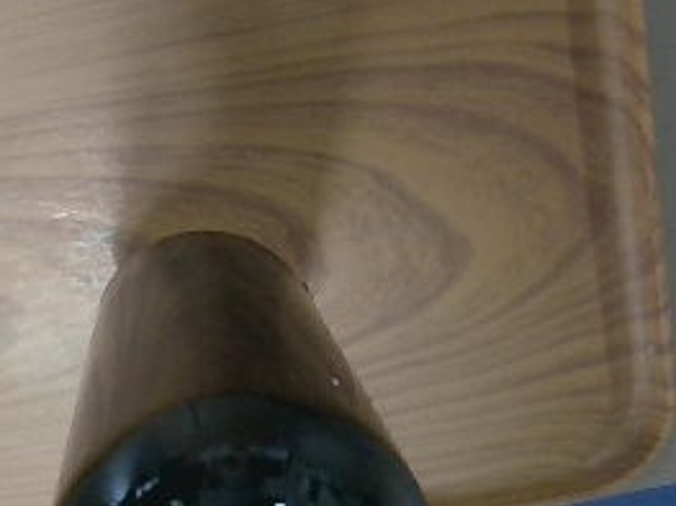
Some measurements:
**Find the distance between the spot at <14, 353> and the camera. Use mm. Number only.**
388

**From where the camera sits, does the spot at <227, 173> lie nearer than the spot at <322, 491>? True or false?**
False.

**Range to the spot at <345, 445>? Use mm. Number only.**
204

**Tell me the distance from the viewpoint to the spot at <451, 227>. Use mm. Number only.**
394

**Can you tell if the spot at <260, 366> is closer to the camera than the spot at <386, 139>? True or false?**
True.

